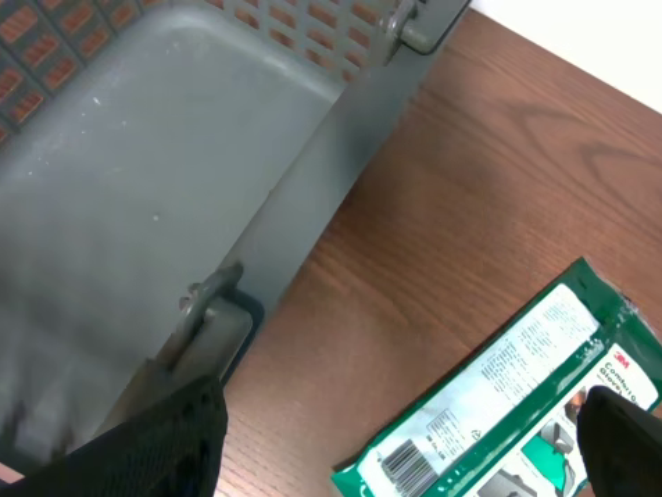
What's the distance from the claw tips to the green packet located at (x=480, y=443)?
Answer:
About 29.5 centimeters straight-line.
